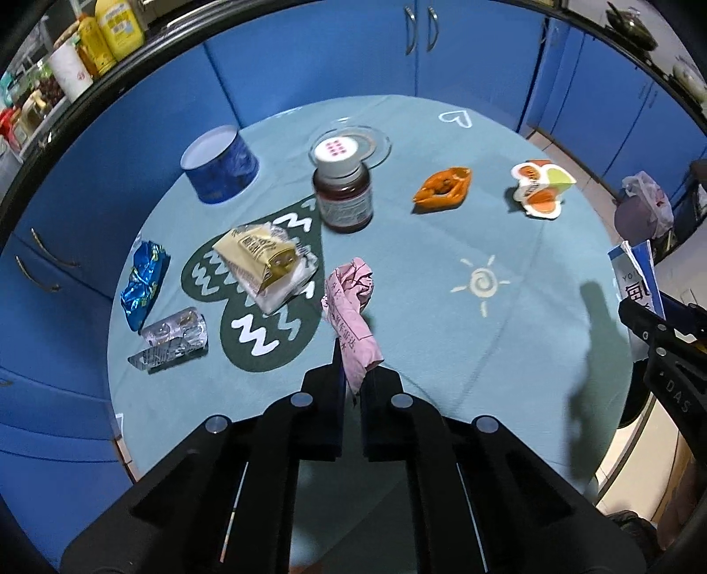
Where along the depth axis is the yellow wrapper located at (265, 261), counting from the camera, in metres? 0.179
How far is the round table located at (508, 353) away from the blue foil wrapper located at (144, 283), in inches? 12.3
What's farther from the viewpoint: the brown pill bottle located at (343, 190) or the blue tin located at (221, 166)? blue tin
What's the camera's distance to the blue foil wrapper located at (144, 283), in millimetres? 203
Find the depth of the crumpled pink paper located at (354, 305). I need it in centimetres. 11.1
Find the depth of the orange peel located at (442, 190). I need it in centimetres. 22.1
